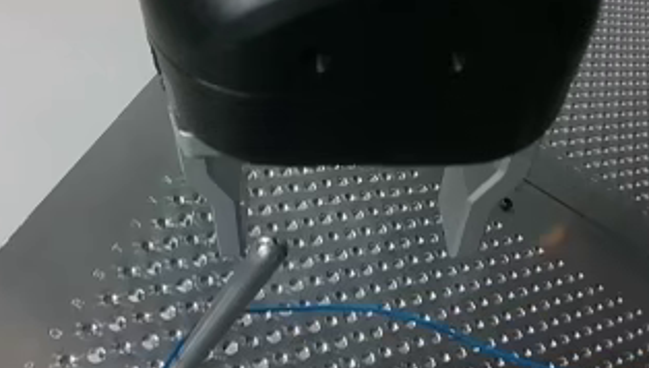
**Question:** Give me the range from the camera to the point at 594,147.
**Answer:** Around 64.0 cm

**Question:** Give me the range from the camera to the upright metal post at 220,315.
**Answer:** Around 24.0 cm

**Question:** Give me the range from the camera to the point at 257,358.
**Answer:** Around 35.3 cm

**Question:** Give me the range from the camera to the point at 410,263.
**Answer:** Around 44.6 cm

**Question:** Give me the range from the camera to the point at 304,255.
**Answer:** Around 40.9 cm

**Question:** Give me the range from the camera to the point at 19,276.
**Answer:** Around 32.1 cm

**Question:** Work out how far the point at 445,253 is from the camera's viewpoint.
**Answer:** Around 46.7 cm

